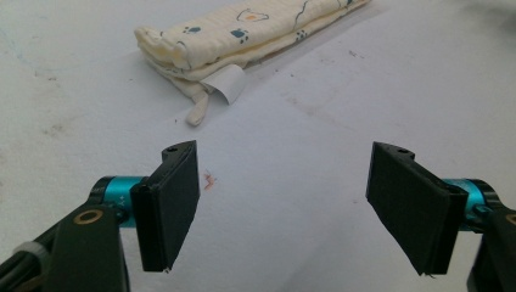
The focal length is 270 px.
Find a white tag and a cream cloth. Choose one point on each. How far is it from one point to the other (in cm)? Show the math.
White tag: at (226, 80), depth ~ 19.9 cm
Cream cloth: at (247, 29), depth ~ 21.0 cm
Difference in the image plane ~ 4.6 cm
Depth difference = 21.0 - 19.9 = 1.1 cm
Distance = sqrt(difference in the image plane**2 + depth difference**2) = sqrt(4.6**2 + 1.1**2) = 4.7 cm
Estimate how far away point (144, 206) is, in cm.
6.8
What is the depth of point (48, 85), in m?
0.195
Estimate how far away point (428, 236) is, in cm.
7.1
